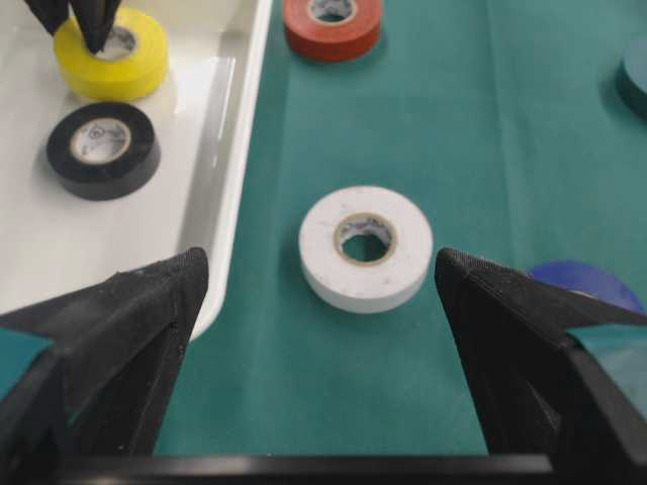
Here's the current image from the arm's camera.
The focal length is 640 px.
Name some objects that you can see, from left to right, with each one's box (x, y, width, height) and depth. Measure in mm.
1. white plastic tray: [0, 0, 272, 337]; 394 mm
2. black tape roll: [47, 103, 113, 97]; 423 mm
3. red tape roll: [283, 0, 100, 63]; 465 mm
4. white tape roll: [299, 187, 134, 126]; 355 mm
5. blue tape roll: [530, 261, 114, 52]; 356 mm

